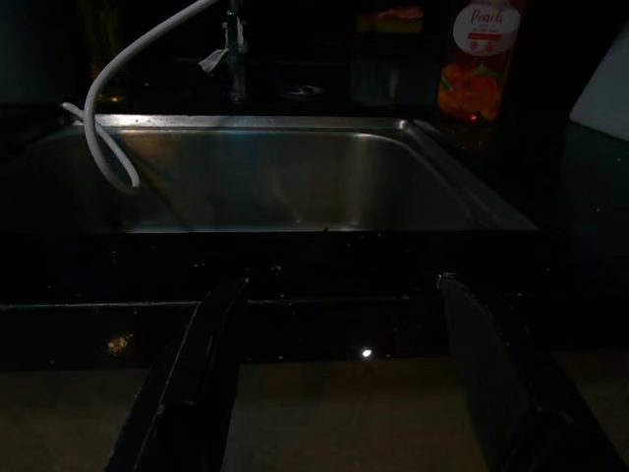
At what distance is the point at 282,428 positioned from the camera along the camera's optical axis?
0.300 m

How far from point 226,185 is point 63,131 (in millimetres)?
245

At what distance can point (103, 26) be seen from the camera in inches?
22.77

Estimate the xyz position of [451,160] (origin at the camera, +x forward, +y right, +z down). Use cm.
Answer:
(47.4, 16.7, -7.9)

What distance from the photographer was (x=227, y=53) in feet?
1.958

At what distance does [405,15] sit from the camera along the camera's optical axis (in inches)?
22.63

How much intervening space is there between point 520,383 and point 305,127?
1.963ft

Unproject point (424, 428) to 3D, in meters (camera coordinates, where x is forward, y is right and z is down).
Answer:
(0.311, 0.089, 0.158)

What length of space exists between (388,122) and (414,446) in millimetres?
473

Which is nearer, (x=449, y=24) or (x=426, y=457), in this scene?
(x=426, y=457)

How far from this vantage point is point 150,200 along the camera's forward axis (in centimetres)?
65.9

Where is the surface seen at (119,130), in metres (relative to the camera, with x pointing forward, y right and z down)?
(0.609, -0.291, -0.147)

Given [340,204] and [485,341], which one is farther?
[340,204]

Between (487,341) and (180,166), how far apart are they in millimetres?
622

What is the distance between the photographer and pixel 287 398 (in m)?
0.283

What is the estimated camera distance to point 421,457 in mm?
331

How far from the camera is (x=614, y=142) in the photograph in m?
0.509

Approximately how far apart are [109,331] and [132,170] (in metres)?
0.390

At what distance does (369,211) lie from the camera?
662mm

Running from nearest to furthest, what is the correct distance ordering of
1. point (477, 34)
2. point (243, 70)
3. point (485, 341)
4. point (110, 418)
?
point (485, 341)
point (110, 418)
point (477, 34)
point (243, 70)

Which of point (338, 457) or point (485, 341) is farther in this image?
point (338, 457)

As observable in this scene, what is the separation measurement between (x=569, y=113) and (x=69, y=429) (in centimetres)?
77.3

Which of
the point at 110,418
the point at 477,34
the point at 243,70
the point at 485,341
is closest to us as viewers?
the point at 485,341
